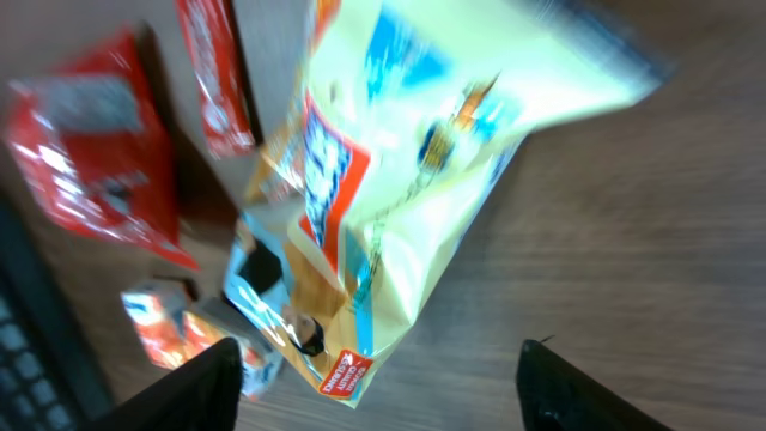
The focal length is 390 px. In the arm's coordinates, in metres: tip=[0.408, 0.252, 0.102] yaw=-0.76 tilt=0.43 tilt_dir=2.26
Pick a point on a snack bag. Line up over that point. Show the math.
Snack bag: at (89, 141)
Going straight down, the gripper lands at: (460, 231)
Error right in the image ≈ -0.213 m
Error up in the image ≈ 0.024 m
Image right, in the arm's axes = (cos(yaw), sin(yaw)) = (cos(-0.76), sin(-0.76)) = (0.725, -0.689)
Image up, in the arm's axes = (-sin(yaw), cos(yaw)) = (0.689, 0.725)
Move = error right · image right + error up · image up = -0.213 · (0.725, -0.689) + 0.024 · (0.689, 0.725) = (-0.138, 0.164) m
Goal = tip + move = (0.408, 0.252) + (-0.138, 0.164) = (0.270, 0.416) m
Length of the move = √((-0.138)² + 0.164²) = 0.214 m
Lined up to begin with (within 0.02 m)? 0.214 ≥ 0.02, so no
